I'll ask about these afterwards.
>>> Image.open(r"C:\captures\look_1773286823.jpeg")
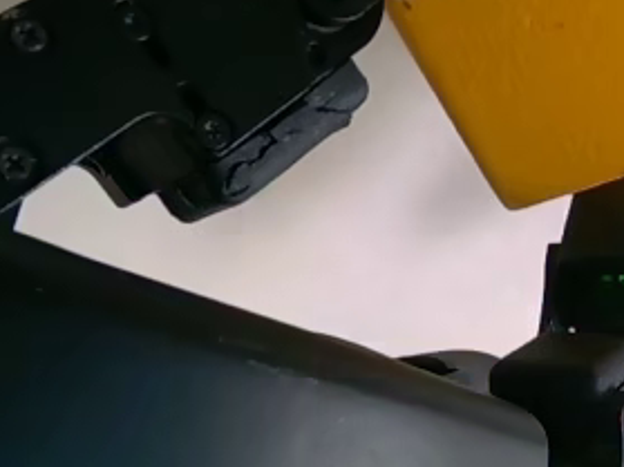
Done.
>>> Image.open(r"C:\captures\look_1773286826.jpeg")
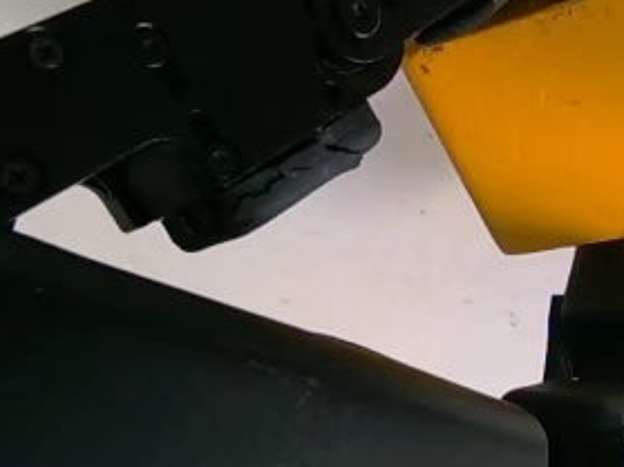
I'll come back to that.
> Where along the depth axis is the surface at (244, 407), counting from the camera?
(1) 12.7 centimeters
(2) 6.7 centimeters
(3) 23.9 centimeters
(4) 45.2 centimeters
2
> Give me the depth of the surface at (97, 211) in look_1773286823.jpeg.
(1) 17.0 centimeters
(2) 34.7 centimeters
2
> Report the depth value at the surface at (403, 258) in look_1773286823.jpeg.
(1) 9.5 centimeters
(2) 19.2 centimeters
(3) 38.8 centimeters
3
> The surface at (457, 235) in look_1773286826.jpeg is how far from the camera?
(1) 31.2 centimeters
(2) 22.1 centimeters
1
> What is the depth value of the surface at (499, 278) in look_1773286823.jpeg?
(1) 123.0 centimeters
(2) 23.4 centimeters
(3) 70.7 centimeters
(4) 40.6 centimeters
4
